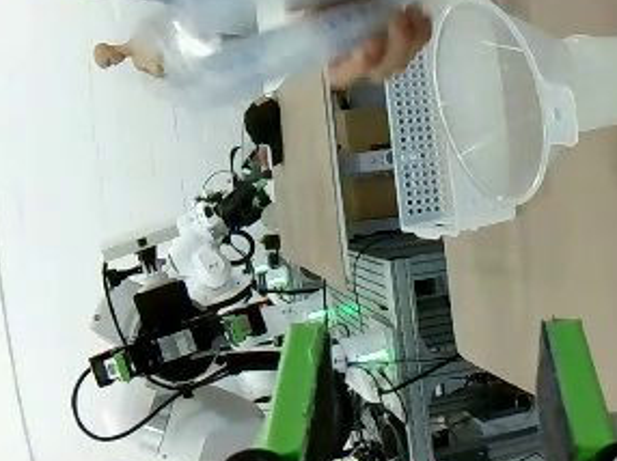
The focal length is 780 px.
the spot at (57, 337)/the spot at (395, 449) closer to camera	The spot at (395, 449).
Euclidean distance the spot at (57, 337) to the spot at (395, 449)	2.98 m.
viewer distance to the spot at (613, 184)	0.63 m.
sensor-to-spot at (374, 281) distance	2.09 m.
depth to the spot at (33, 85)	4.42 m.
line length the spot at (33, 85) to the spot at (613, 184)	4.32 m.
